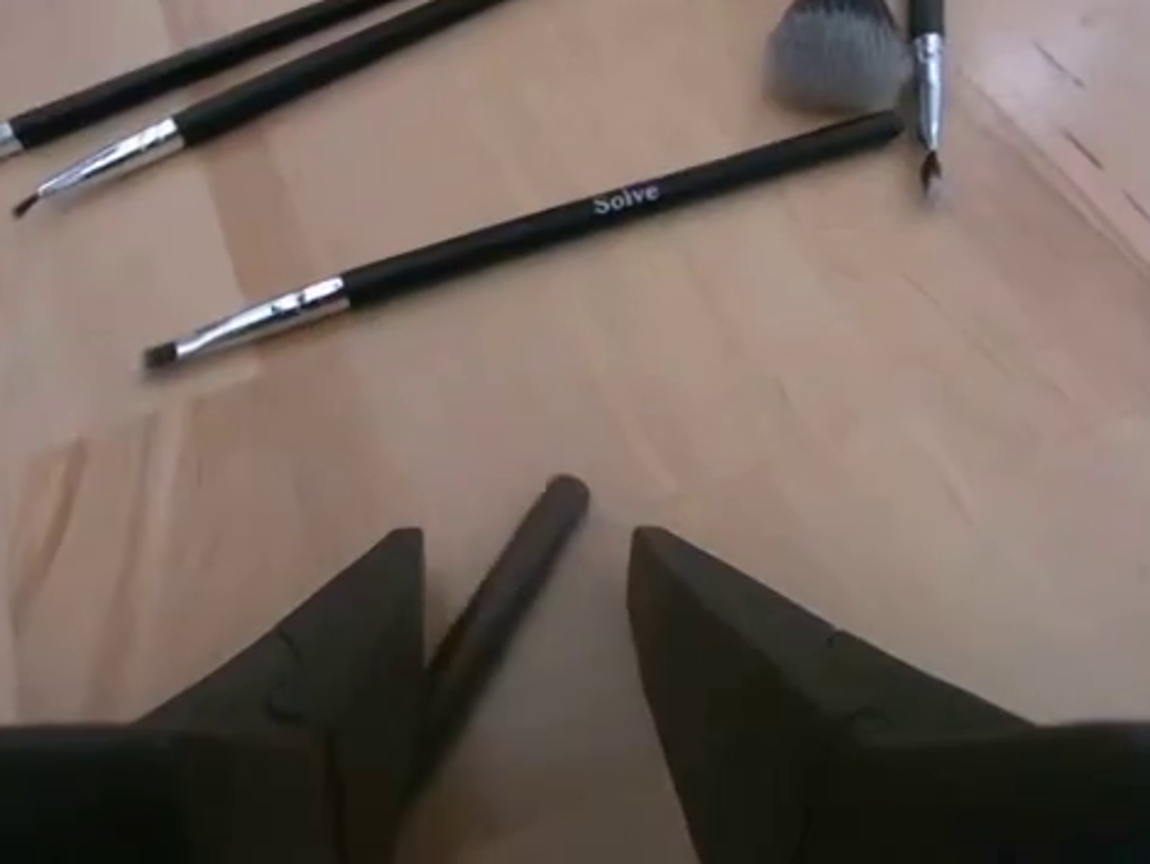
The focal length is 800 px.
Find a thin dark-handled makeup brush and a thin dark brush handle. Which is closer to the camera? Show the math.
Thin dark-handled makeup brush: at (422, 268), depth ≈ 12.7 cm
Thin dark brush handle: at (297, 79), depth ≈ 14.9 cm
Comparison: 12.7 < 14.9
Closer: thin dark-handled makeup brush
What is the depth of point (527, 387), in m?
0.119
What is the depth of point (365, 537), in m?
0.110
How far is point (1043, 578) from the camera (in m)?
0.100
